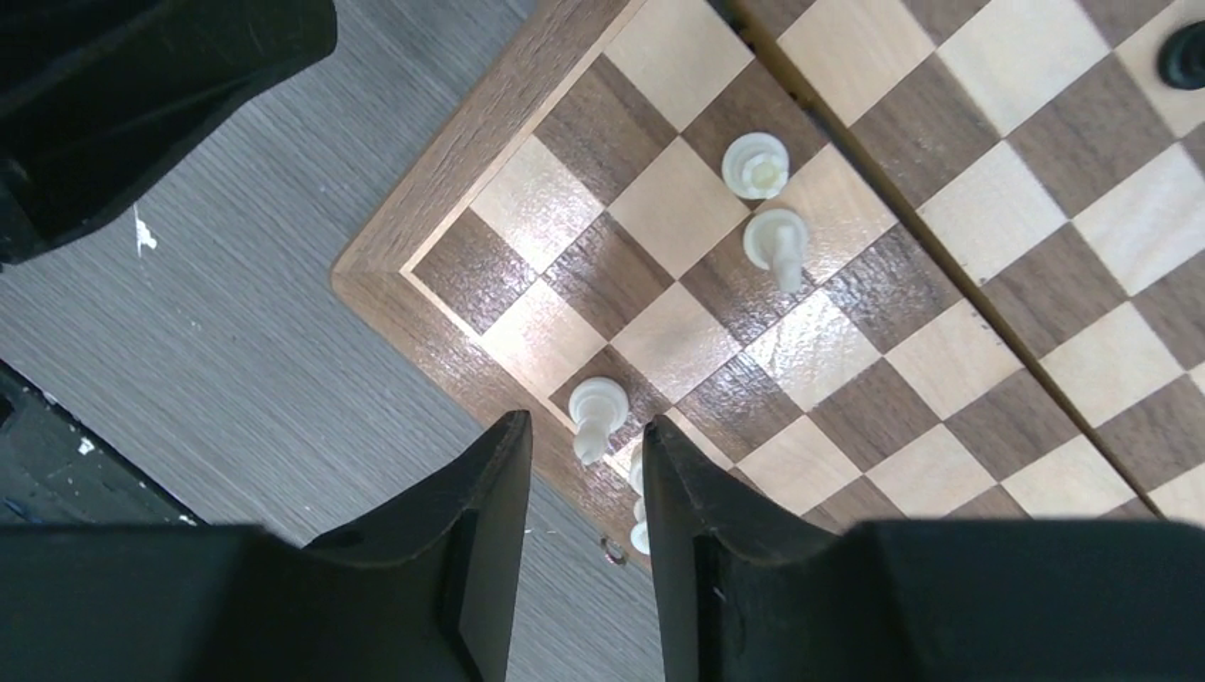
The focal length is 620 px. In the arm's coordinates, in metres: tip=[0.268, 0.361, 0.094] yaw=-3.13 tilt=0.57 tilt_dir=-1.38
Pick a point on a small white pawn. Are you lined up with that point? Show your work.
Small white pawn: at (600, 398)
Spot straight below the gripper: (604, 352)
Offset right in the picture ≈ -0.001 m
Offset up in the picture ≈ -0.014 m
Picture right, in the arm's axes = (cos(yaw), sin(yaw)) = (cos(-3.13), sin(-3.13)) = (-1.000, -0.012)
Picture up, in the arm's axes = (-sin(yaw), cos(yaw)) = (0.012, -1.000)
Move = offset right * picture right + offset up * picture up = -0.001 * (-1.000, -0.012) + (-0.014) * (0.012, -1.000) = (0.001, 0.014) m
Goal = tip + move = (0.268, 0.361) + (0.001, 0.014) = (0.269, 0.375) m
Length of the move = sqrt(0.001^2 + 0.014^2) = 0.014 m
Lined up (within 0.02 m)? 0.014 < 0.02, so yes
